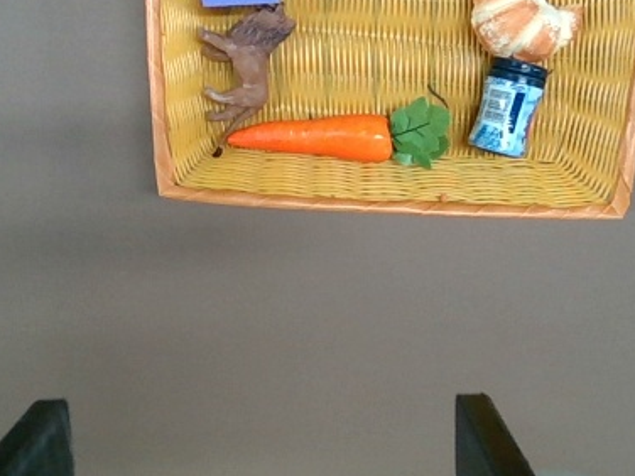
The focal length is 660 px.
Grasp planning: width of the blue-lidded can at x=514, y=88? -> 4.2 cm.
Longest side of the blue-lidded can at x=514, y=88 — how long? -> 7.8 cm.
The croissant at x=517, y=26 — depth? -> 52.4 cm.
